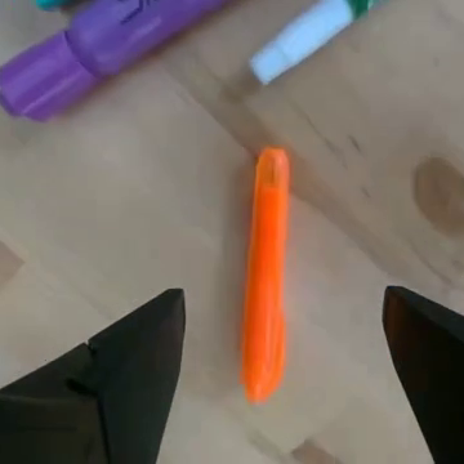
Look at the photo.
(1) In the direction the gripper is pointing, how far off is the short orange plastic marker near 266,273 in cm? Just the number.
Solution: 2.7
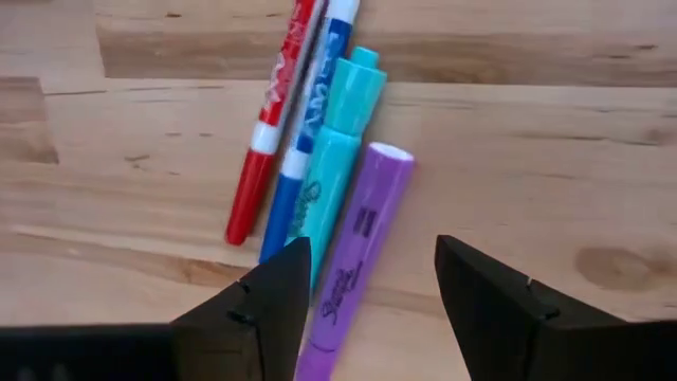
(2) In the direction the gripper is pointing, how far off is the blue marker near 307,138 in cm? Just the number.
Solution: 3.4
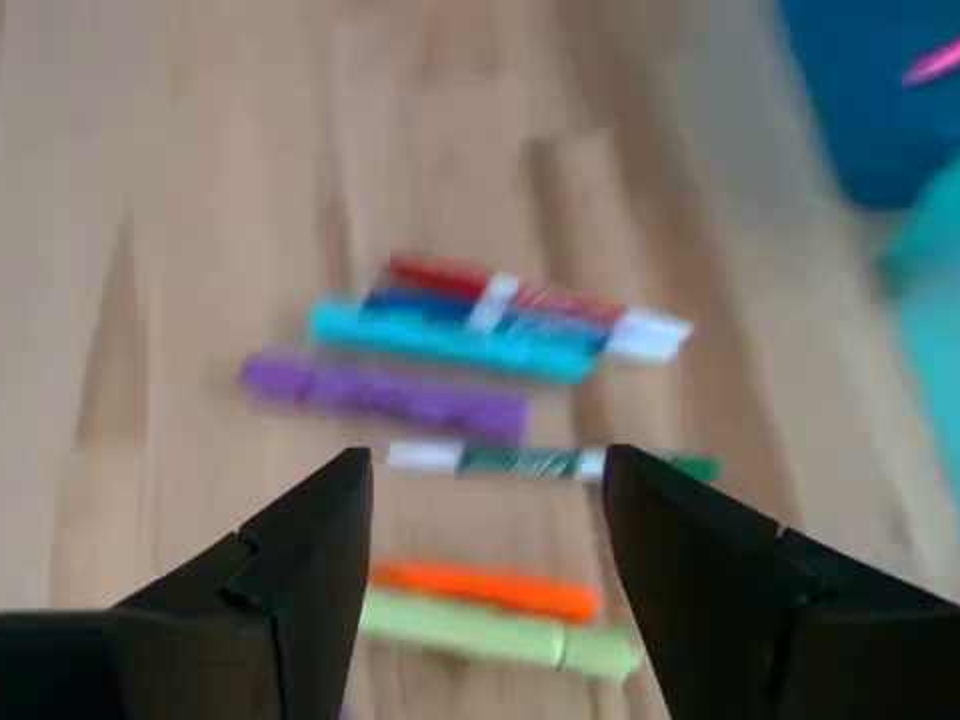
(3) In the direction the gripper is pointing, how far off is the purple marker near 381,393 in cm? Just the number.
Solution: 15.2
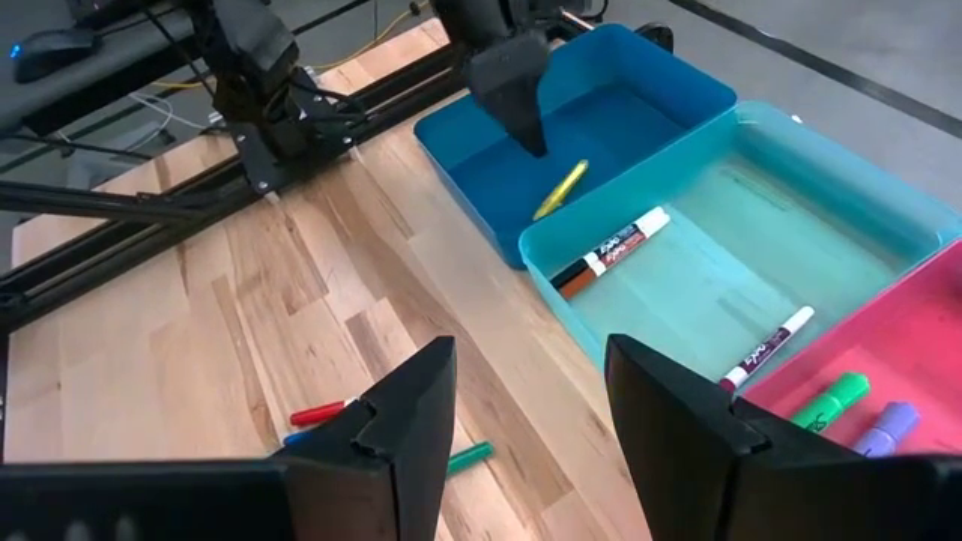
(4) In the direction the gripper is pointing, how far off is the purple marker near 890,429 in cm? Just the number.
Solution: 15.4
